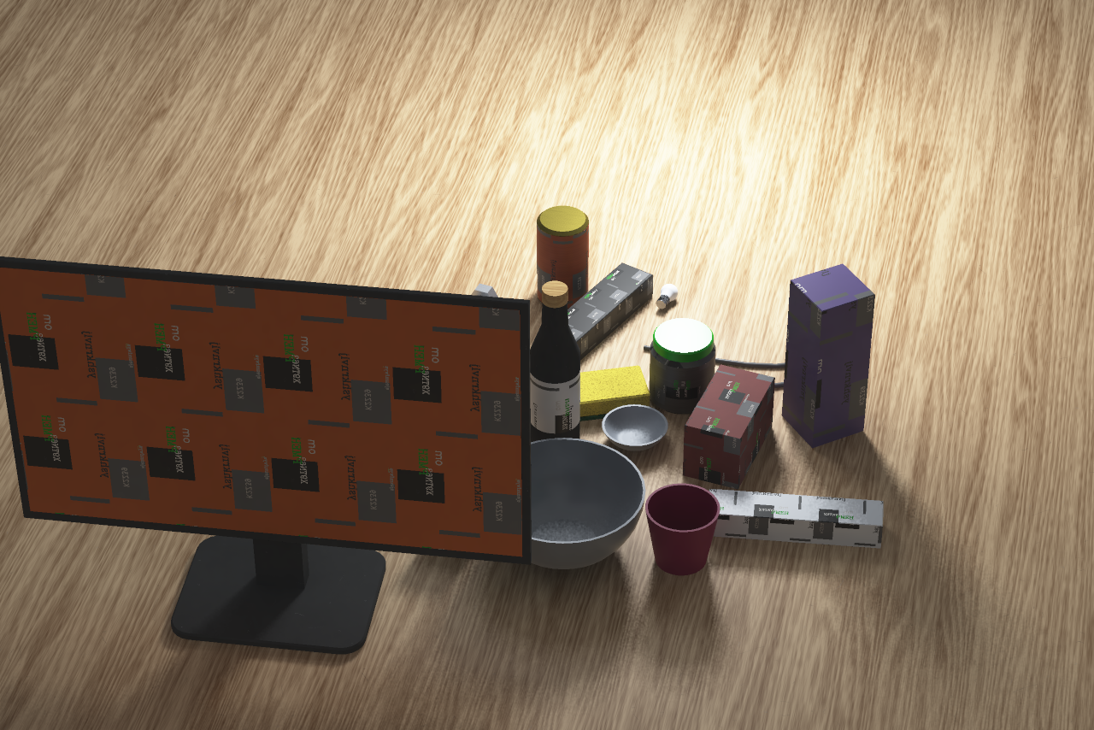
- Planning a pinch grasp: is the bowl at column 634, row 426 narrower than the 0.5 ft finger gap? Return a boolean.
= true
- Confirm or deny: the cup at column 681, row 526 is wider than 0.11 ft. Return a boolean.
= true
- What's the span of the cup at column 681, row 526 along its longest direction in feet? Just the number.
= 0.3
- Tell me the distance from the camera to the bowl at column 634, row 426. (Unit: feet) Just the number.
= 11.1
- Range to the cup at column 681, row 526 in feet? Just the number.
= 10.5
